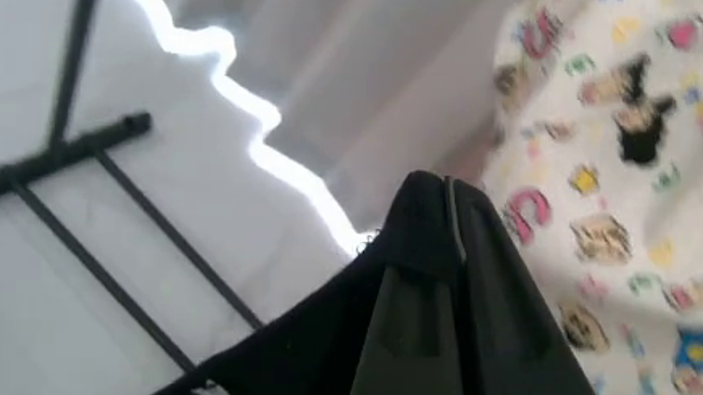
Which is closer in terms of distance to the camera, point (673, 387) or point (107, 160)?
point (673, 387)

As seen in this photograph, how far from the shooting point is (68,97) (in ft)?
2.645

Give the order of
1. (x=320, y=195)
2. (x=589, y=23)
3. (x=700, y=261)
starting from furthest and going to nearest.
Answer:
(x=320, y=195)
(x=589, y=23)
(x=700, y=261)

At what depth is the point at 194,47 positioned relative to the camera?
47.70 inches

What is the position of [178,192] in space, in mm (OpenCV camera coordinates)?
(-331, -9, 1040)

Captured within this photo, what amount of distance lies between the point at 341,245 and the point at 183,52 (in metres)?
0.550

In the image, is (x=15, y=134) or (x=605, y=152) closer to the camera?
(x=605, y=152)

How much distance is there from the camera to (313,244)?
1122 millimetres

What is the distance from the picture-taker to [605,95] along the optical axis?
1.315 ft

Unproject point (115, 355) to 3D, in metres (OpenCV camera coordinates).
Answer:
(-0.373, 0.252, 0.857)

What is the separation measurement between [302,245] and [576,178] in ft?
2.530

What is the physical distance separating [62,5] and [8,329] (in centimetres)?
65.9

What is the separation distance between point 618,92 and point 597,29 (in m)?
0.060

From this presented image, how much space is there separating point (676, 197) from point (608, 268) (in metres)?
0.067

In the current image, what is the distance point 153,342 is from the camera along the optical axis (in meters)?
0.891

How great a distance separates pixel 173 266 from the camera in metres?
0.969

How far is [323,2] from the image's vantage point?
3.259 ft

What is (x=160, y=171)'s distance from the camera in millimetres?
1042

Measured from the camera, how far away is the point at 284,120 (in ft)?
3.891

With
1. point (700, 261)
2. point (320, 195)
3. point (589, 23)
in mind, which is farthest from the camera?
point (320, 195)

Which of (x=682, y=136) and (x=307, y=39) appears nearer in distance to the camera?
(x=682, y=136)

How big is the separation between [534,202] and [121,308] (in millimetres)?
736

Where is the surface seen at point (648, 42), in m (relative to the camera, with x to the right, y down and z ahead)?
(0.229, -0.119, 0.381)
